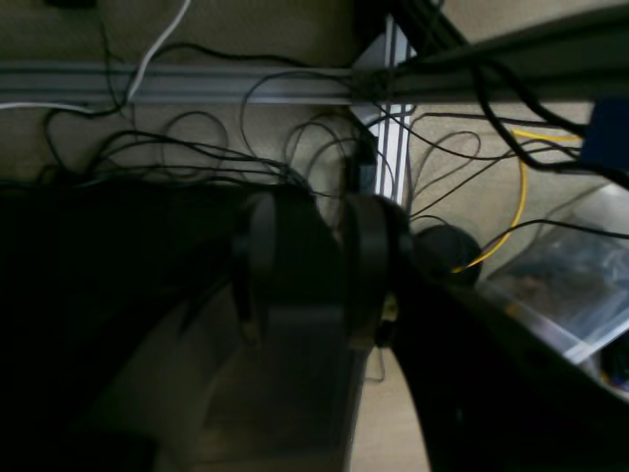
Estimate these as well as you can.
Can you tell how far the aluminium rail at (152, 84) is from the camera in m?
=> 0.361 m
How far does pixel (471, 177) lie from the point of view of this shot in m?
=> 0.472 m
Find the distance between pixel (182, 58) and the aluminium rail at (152, 84). (in m)
=> 0.041 m
Tell me: pixel (31, 52) or pixel (501, 172), which is nearer the camera?
=> pixel (31, 52)
If I'm looking through this camera, how far away is pixel (182, 58) in m?
=> 0.362 m
How far into the scene is pixel (203, 21), counting from the camera in m?
=> 0.356 m
For this image, determine the depth of pixel (283, 31). (in m)
=> 0.369 m
Can you tell how far pixel (0, 150) is from the camera in m?
=> 0.365 m
